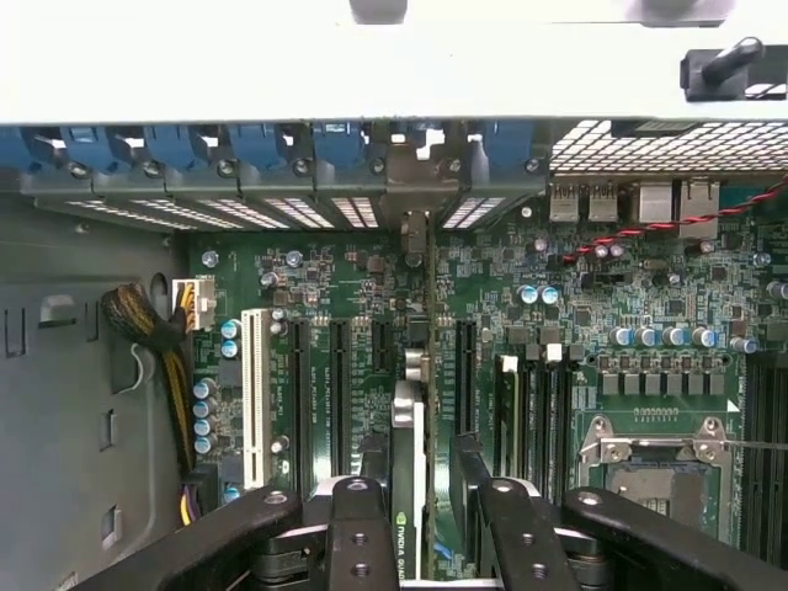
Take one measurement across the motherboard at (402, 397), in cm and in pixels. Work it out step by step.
Physical span ~ 27.7 cm
Edge pixels: (194, 420), (749, 361)
Span in pixels = sqrt((749 - 194)**2 + (420 - 361)**2) = 558 px
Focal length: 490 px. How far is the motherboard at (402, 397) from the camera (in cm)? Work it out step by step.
Depth = focal length * physical span / span in pixels = 490 * 27.7 / 558 = 24.3 cm
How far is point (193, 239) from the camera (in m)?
0.24
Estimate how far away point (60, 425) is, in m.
0.16
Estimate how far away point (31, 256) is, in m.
0.15
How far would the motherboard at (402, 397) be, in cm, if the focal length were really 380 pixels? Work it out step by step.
Depth = focal length * physical span / span in pixels = 380 * 27.7 / 558 = 18.9 cm
